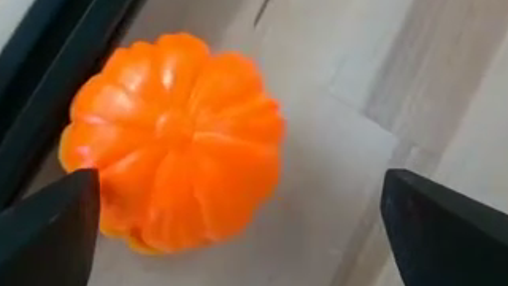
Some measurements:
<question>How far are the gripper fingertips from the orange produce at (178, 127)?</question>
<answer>0.9 inches.</answer>
